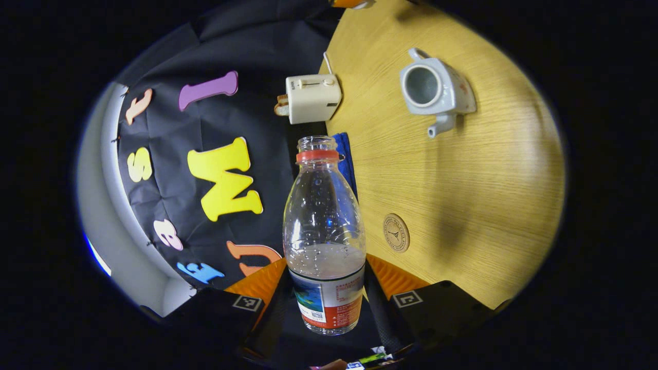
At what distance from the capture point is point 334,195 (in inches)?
4.08

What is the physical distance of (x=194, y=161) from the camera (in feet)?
1.684

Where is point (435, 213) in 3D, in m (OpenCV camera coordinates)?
(0.153, 0.042, 0.194)

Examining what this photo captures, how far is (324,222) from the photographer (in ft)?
0.324

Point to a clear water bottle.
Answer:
(324, 231)

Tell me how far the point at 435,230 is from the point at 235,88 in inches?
29.96

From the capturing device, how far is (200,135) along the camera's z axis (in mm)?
485

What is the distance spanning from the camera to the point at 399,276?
0.302 ft

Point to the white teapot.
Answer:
(434, 90)

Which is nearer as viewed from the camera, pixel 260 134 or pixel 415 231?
pixel 415 231

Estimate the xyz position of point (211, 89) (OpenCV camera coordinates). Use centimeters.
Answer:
(-46.9, -44.4, 40.4)

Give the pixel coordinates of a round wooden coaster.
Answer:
[396,233]

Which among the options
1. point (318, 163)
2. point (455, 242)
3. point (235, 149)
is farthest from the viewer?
point (235, 149)

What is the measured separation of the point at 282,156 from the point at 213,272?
89.7 centimetres

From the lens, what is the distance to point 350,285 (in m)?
0.096

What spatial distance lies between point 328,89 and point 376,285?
47.2 centimetres

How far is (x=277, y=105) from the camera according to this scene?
46.2 centimetres

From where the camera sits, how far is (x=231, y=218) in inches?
24.34

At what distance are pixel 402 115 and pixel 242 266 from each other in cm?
96.7

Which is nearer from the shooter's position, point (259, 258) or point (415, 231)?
point (415, 231)
